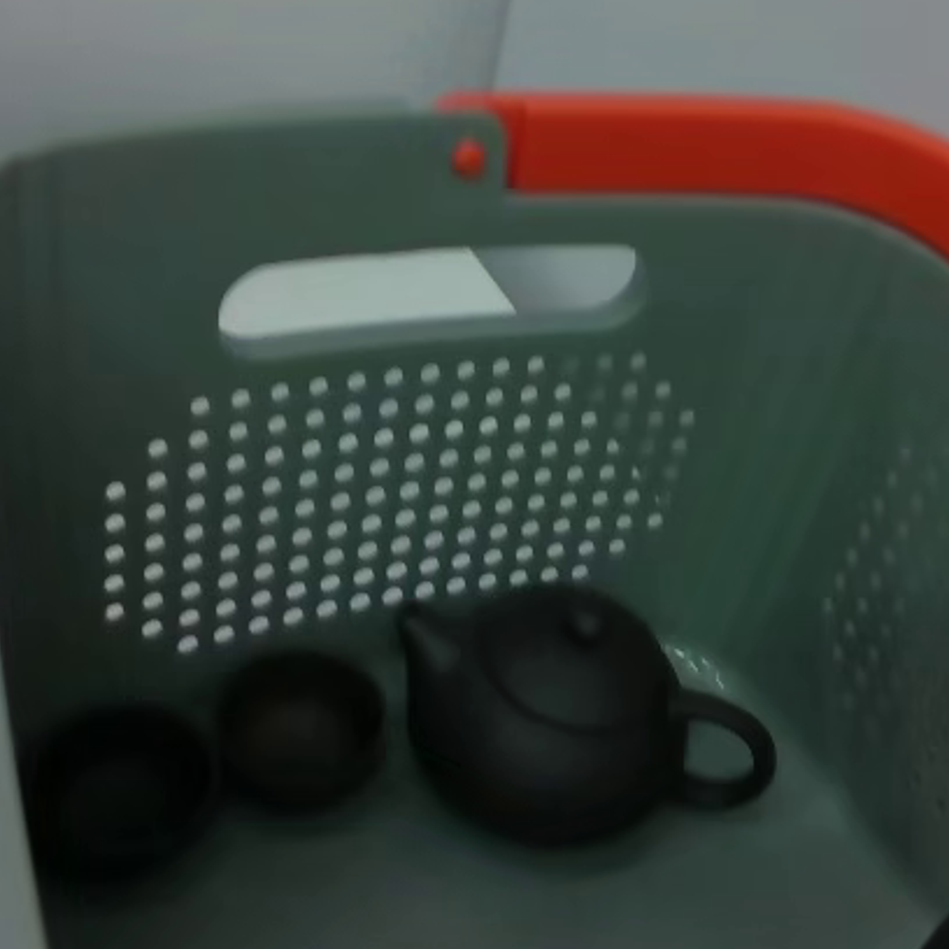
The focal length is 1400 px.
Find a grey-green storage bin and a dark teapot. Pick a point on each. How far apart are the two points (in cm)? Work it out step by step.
Grey-green storage bin: pixel (931, 491), depth ≈ 37.5 cm
Dark teapot: pixel (552, 712), depth ≈ 37.0 cm
Gap across the image ≈ 11.6 cm
Depth gap = 37.5 - 37.0 = 0.5 cm
Total distance = √(gap across the image² + depth gap²) = √(11.6² + 0.5²) = 11.6 cm
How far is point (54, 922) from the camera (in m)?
0.349
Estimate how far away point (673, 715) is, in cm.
38.8
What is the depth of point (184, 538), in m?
0.359
